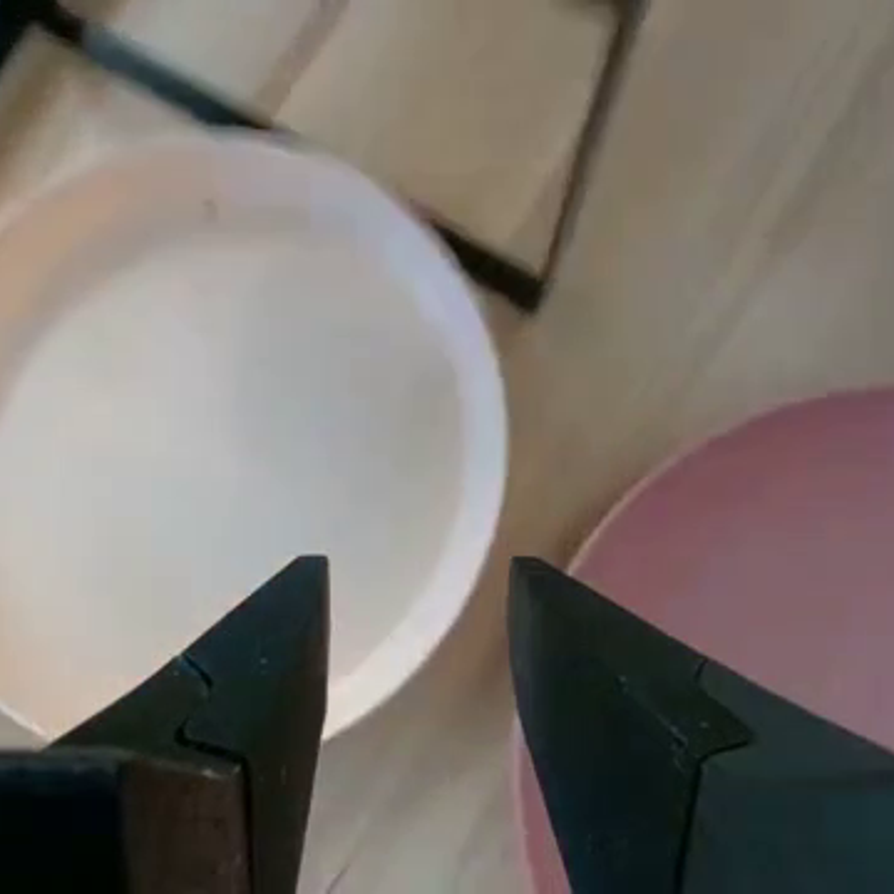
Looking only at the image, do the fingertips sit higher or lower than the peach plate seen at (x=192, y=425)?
lower
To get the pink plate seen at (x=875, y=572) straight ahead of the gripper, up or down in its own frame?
down
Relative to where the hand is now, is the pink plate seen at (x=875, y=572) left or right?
right
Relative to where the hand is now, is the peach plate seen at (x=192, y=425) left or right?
left
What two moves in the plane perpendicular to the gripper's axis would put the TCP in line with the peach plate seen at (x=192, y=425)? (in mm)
62 mm to the left, 22 mm down
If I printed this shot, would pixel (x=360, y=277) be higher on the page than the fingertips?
yes
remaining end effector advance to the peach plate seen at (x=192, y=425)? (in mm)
approximately 145 mm
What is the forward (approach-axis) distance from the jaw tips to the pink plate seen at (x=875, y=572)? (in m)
approximately 0.100 m
